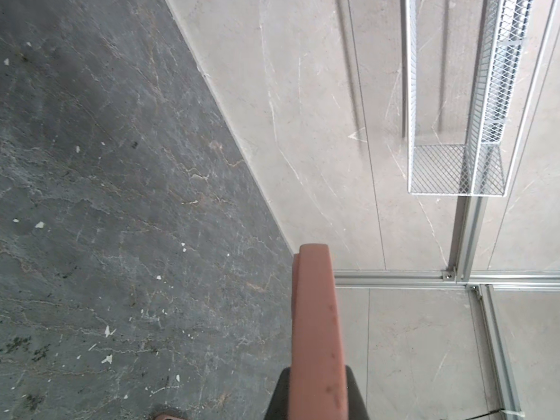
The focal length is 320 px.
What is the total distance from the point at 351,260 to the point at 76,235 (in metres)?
0.658

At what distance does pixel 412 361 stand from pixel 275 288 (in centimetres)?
37.0

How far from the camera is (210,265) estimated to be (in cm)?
48.2

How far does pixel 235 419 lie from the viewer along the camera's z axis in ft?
1.736

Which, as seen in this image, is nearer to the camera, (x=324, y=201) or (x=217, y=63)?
(x=217, y=63)

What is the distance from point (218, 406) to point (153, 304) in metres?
0.209

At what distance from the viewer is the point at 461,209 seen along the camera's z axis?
0.612 m

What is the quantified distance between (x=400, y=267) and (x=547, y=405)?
0.395 meters

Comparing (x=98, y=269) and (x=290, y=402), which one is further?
(x=98, y=269)

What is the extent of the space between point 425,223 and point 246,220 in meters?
0.391

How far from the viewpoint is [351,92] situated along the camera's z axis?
48.3cm

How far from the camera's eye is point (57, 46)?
29.4cm

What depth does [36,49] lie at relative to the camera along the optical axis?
0.279 meters

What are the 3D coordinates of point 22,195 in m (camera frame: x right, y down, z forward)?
(-0.191, -0.010, 0.265)

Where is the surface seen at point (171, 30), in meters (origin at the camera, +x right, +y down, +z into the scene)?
(-0.135, -0.215, 0.426)

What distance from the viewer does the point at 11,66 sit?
0.263 meters

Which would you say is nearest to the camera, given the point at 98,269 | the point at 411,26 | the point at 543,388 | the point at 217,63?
the point at 411,26

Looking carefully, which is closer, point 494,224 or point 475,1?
point 475,1

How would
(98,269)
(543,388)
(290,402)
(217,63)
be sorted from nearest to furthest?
(290,402), (98,269), (217,63), (543,388)

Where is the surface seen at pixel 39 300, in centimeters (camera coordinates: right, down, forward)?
(-18.4, 6.6, 27.3)

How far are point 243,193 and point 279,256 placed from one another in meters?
0.203

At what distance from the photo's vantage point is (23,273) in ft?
0.865

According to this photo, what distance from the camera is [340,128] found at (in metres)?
0.536
